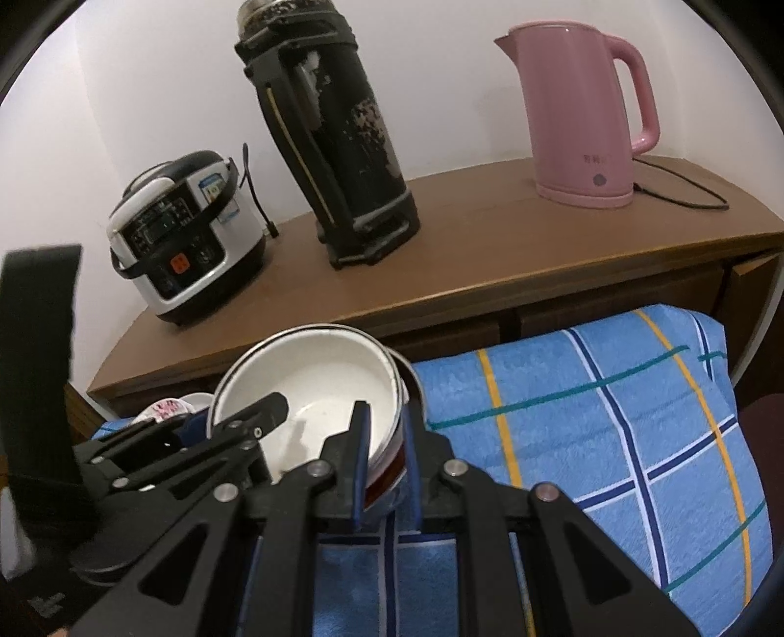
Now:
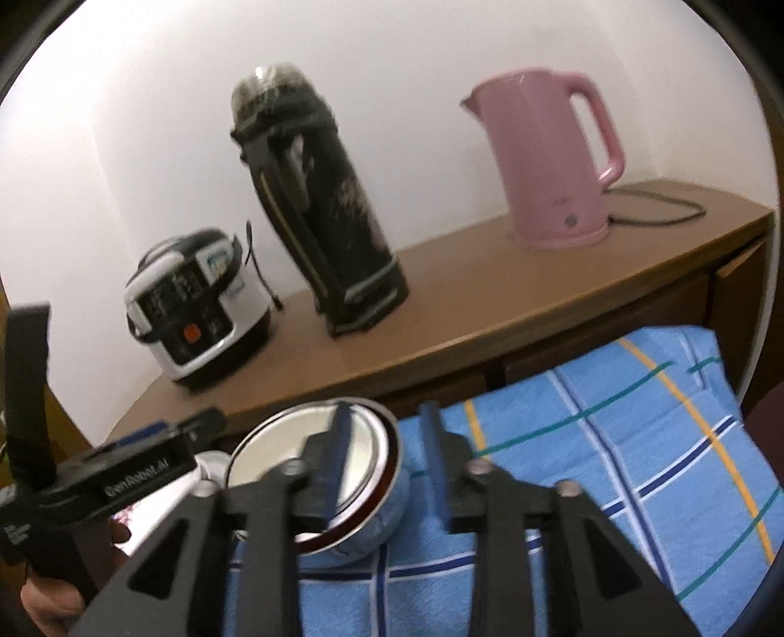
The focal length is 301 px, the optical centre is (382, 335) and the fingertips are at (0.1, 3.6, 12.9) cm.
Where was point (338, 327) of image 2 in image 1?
[342, 258]
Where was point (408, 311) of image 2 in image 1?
[419, 247]
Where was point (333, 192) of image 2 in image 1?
[349, 112]
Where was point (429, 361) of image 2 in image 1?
[441, 306]
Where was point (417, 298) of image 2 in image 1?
[428, 233]
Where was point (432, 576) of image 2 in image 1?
[443, 543]
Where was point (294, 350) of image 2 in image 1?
[292, 280]
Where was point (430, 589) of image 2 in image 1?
[442, 557]
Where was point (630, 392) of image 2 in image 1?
[647, 368]
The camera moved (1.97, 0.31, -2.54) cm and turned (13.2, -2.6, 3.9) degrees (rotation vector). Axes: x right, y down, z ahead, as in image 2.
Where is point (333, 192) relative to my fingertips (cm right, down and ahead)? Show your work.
In image 1: (349, 112)
Lens distortion: too large to triangulate
Estimated depth ~ 28.4 cm
Right of the camera ~ -5.0 cm
Down from the camera ~ -14.8 cm
From the fingertips = (right, down, depth) - fingertips = (-5.0, -14.8, 28.4) - (0.1, 3.6, 12.9) = (-5.1, -18.4, 15.5) cm
Is that point where the fingertips would close? no
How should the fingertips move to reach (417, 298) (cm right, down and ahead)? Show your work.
In image 1: (428, 233)
Lens distortion: too large to triangulate
Estimated depth ~ 35.5 cm
Right of the camera = (x - centre x) * depth / focal length = (417 - 382) * 35.5 / 301 = 4.1 cm
Down from the camera = (y - centre y) * depth / focal length = (298 - 335) * 35.5 / 301 = -4.4 cm
From the fingertips = (right, down, depth) - fingertips = (4.1, -4.4, 35.5) - (0.1, 3.6, 12.9) = (4.0, -8.0, 22.6) cm
Is that point where the fingertips would close? no
